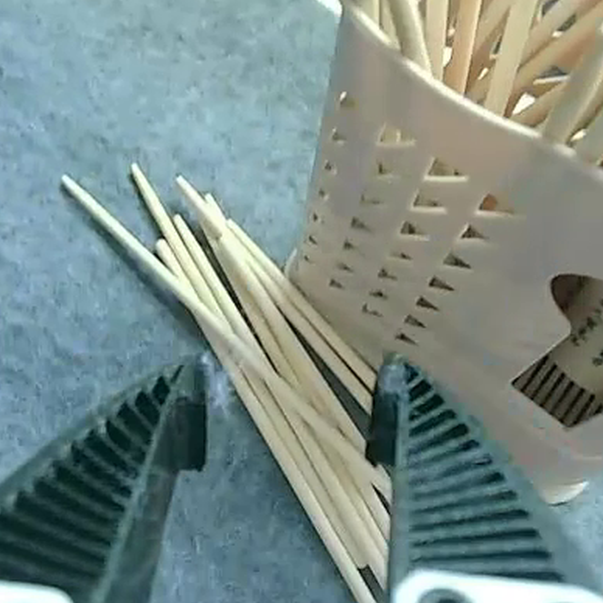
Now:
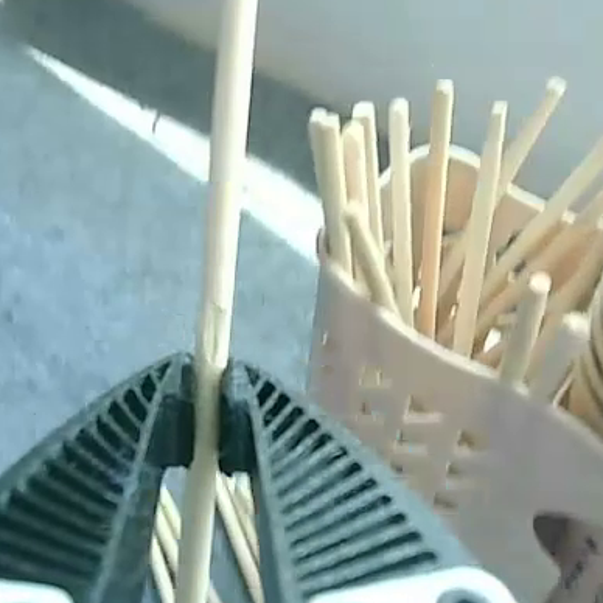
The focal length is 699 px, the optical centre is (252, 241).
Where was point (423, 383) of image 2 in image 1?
[452, 142]
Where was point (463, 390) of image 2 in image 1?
[497, 150]
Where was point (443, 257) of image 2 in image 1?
[484, 5]
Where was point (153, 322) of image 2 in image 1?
[154, 84]
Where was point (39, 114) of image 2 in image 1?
out of view
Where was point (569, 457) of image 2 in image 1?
out of view
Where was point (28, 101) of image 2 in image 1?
out of view
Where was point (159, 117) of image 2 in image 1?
out of view
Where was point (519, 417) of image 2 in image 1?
[557, 179]
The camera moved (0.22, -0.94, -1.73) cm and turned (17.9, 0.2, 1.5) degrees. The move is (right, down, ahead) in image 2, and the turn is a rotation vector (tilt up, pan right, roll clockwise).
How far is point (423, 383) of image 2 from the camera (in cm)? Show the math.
Match in image 1: (452, 142)
Lens distortion: small
With the camera's turn undone = (452, 142) rotated by (-17.9, -0.2, -1.5) degrees = (450, 357)
Parallax in x = 450 - 423 = 27 px
Pixels from centre = 450 - 252 = 198 px
Depth = (focal length · move right - pixels from centre · move ahead) / parallax = (699 · 0.22 - 198 · (-1.73)) / 27 = (153.78 - (-342.54)) / 27 = 496.32 / 27 = 18.4 cm
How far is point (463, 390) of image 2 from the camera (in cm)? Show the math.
Match in image 1: (497, 150)
Lens distortion: small
With the camera's turn undone = (497, 150) rotated by (-17.9, -0.2, -1.5) degrees = (496, 364)
Parallax in x = 496 - 463 = 33 px
Pixels from centre = 496 - 252 = 244 px
Depth = (focal length · move right - pixels from centre · move ahead) / parallax = (699 · 0.22 - 244 · (-1.73)) / 33 = (153.78 - (-422.12)) / 33 = 575.9 / 33 = 17.5 cm
